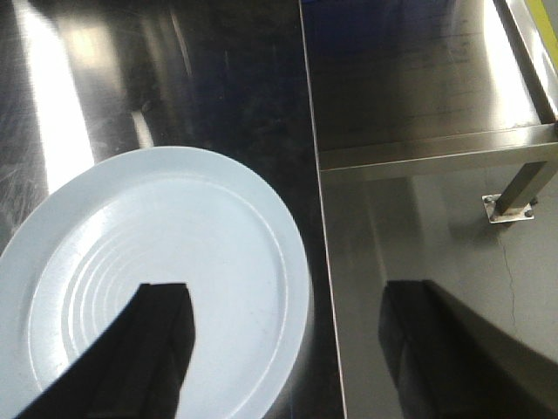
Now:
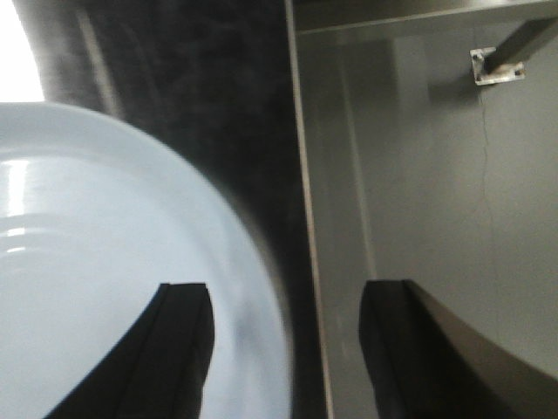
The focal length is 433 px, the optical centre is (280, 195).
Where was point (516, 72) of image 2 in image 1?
[526, 214]
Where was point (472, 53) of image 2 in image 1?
[483, 198]
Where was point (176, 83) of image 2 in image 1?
[250, 147]
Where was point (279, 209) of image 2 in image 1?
[304, 208]
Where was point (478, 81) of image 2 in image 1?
[492, 221]
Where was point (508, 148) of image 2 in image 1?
[533, 284]
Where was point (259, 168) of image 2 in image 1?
[294, 188]
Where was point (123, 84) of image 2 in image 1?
[222, 148]
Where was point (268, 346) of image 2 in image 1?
[295, 273]
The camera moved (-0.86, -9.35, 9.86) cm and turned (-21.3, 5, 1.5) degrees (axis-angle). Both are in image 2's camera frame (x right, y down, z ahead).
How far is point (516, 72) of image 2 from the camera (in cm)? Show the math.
Match in image 1: (526, 214)
Lens distortion: small
Without the rotation = (526, 214) rotated by (21.3, -5, -1.5) degrees = (488, 44)
Disparity in x = 488 - 516 = -28 px
Pixels from centre = 488 - 280 = 208 px
Depth = (focal length * move right - pixels from centre * move ahead) / disparity = (433 * (-0.86) - 208 * 9.86) / (-28) = (-372.38 - 2050.88) / (-28) = -2423.26 / (-28) = 86.5 cm
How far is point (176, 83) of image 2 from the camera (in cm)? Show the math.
Match in image 1: (250, 147)
Lens distortion: small
Without the rotation = (250, 147) rotated by (21.3, -5, -1.5) degrees = (201, -32)
Disparity in y = -32 - 83 = -115 px
Pixels from centre = -32 - 195 = -227 px
Depth = (focal length * move down - pixels from centre * move ahead) / disparity = (433 * (-9.35) - (-227) * 9.86) / (-115) = (-4048.55 - (-2238.22)) / (-115) = -1810.33 / (-115) = 15.7 cm
